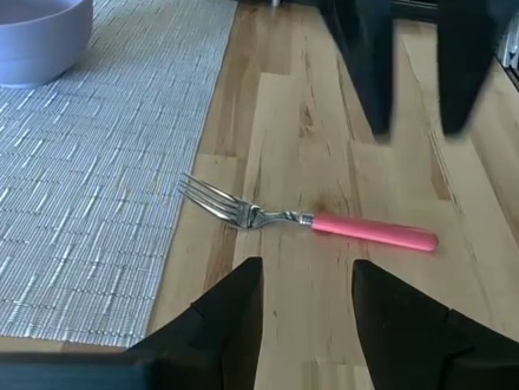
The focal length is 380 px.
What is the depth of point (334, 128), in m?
0.373
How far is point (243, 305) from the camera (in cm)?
7.4
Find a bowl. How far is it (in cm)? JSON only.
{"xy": [8, 39], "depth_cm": 28.9}
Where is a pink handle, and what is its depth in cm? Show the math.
Position in the image: (412, 238)
Edges: (314, 218), (437, 242)
Span in the image = sqrt((437 - 314)^2 + (242 - 218)^2) = 125 px
True span ≈ 9.3 cm
Distance = focal length * true span / span in the image = 380 * 9.3 / 125 = 28.3 cm
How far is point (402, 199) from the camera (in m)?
0.321
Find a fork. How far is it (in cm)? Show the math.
Position in the image: (238, 213)
Edges: (183, 194), (429, 251)
Span in the image = sqrt((429 - 183)^2 + (251 - 194)^2) = 253 px
True span ≈ 19.2 cm
Distance = focal length * true span / span in the image = 380 * 19.2 / 253 = 28.8 cm
